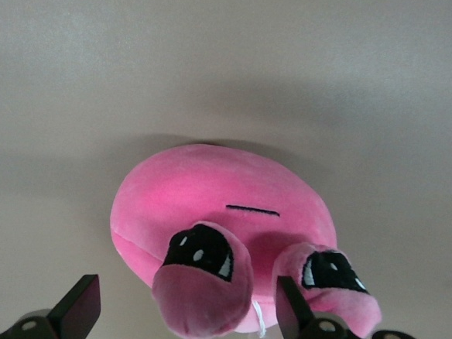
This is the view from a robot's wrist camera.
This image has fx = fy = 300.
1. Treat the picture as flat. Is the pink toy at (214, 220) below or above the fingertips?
above
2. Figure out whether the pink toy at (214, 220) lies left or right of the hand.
right
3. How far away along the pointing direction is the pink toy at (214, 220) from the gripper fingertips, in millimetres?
roughly 23 mm
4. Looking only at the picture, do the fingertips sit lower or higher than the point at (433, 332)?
higher
